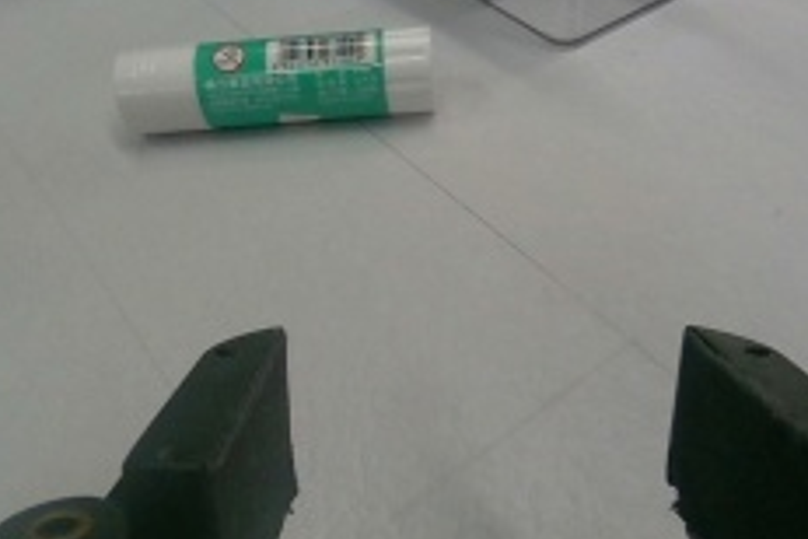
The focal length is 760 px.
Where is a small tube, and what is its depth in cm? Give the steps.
Pixel: (222, 85)
Endpoints: (116, 92), (427, 69)
Span in the image = √((427 - 116)² + (92 - 69)²) = 312 px
True span ≈ 9.4 cm
Depth = focal length × true span / span in the image = 760 × 9.4 / 312 = 22.9 cm
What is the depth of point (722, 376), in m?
0.087
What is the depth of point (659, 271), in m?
0.192
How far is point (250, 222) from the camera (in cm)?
21.7
